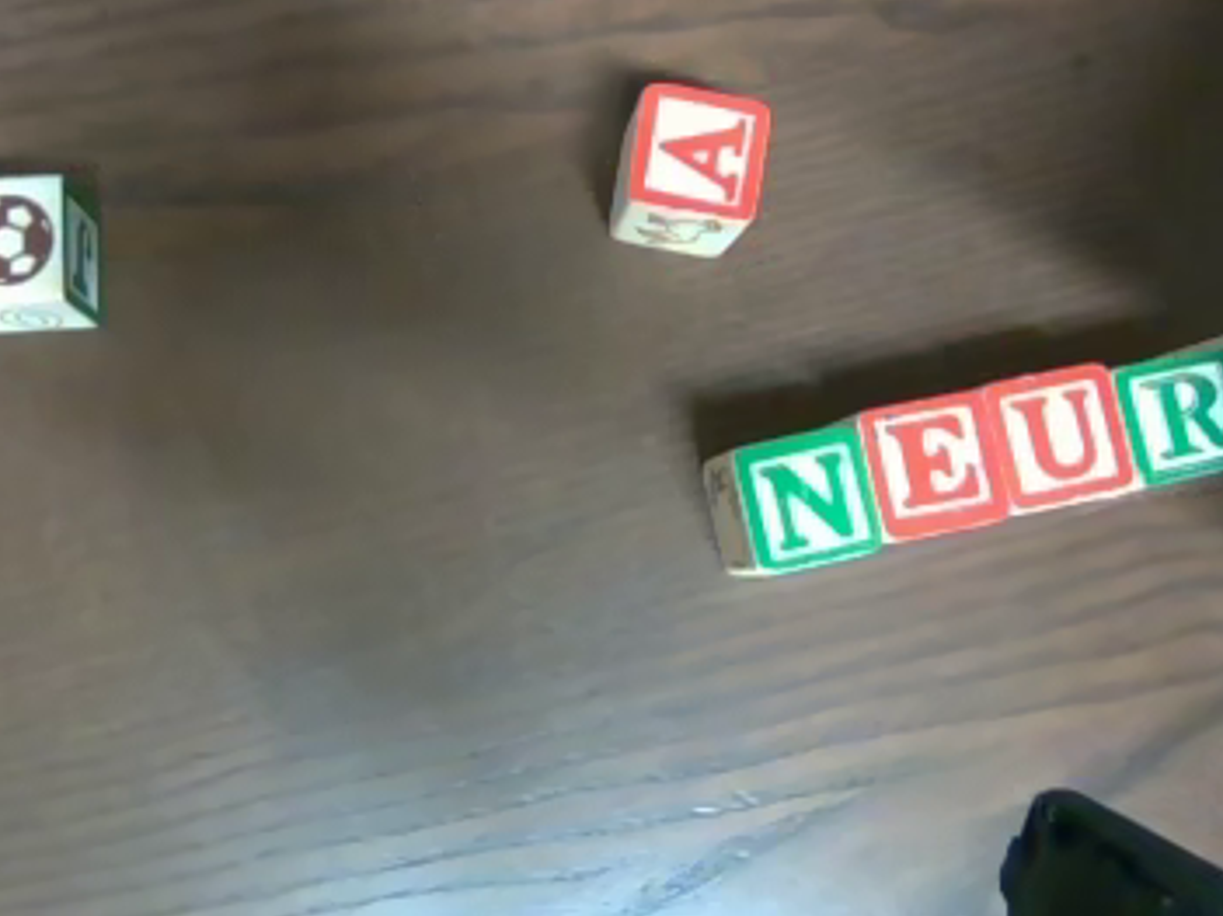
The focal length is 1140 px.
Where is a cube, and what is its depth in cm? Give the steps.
Pixel: (695, 154)
Edge pixels: (624, 159), (761, 182)
Size in pixels = √((761 − 624)² + (182 − 159)²) = 139 px
Real size ≈ 3.2 cm
Distance from the camera = focal length × real size ÷ size in pixels = 1140 × 3.2 ÷ 139 = 26.2 cm
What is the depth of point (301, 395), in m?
0.28
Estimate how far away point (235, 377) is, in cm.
28.5
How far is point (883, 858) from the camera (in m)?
0.28
